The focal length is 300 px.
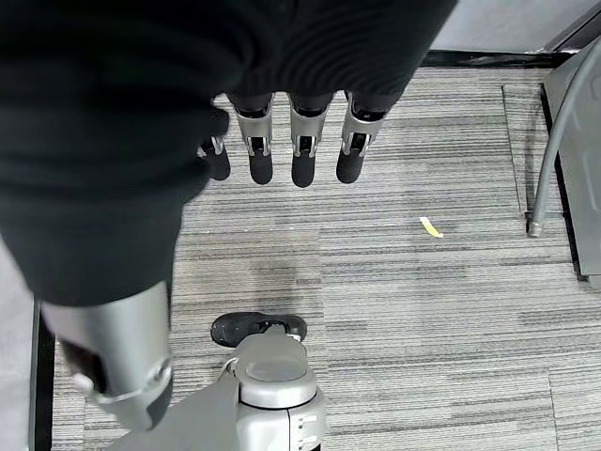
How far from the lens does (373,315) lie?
0.646 meters

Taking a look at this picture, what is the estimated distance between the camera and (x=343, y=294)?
2.139 ft

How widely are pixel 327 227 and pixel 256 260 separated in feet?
0.581

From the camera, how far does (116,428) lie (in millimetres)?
593

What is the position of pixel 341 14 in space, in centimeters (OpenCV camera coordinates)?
(1.3, -5.3, 7.0)

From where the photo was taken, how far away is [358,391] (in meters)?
0.620

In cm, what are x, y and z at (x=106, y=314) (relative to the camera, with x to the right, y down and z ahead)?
(-3.9, 1.6, 6.5)

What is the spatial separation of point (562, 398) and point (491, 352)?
174 millimetres

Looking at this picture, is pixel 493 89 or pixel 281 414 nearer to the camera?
pixel 281 414

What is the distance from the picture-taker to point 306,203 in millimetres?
685

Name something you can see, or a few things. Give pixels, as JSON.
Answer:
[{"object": "striped grey floor", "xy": [423, 309]}, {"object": "small yellow scrap", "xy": [428, 227]}]

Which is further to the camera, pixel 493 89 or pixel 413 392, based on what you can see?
pixel 493 89

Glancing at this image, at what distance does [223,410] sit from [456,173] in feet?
2.334

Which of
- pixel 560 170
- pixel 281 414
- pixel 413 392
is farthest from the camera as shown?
pixel 560 170

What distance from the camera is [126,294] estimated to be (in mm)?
66

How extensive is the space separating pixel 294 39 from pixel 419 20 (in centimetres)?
3.3

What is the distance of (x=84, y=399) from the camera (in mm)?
599

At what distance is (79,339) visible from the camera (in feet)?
0.216
